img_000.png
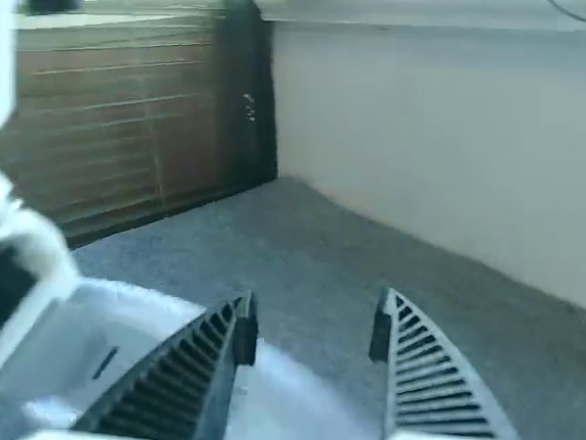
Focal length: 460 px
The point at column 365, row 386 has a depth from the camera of 35.0 centimetres.
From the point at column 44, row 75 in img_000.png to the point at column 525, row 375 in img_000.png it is 58.3 centimetres.
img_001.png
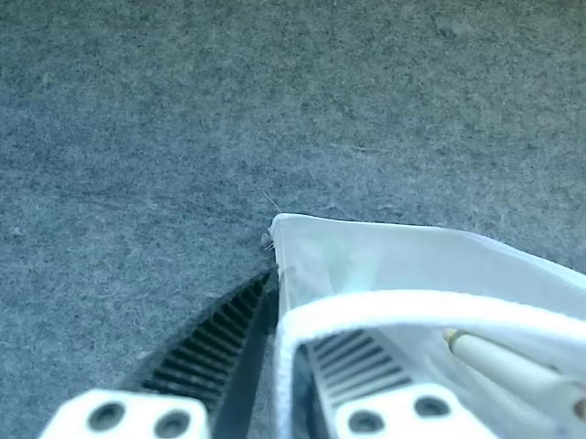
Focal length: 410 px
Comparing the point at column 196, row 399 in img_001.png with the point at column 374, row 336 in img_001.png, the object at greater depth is the point at column 374, row 336 in img_001.png.
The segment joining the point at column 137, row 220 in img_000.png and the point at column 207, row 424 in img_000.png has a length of 62.0 centimetres.
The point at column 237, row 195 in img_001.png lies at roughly 23.6 centimetres from the camera.
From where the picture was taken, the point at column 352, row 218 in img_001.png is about 23.9 centimetres away.
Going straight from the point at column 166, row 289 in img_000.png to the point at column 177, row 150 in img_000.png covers 26.3 centimetres.
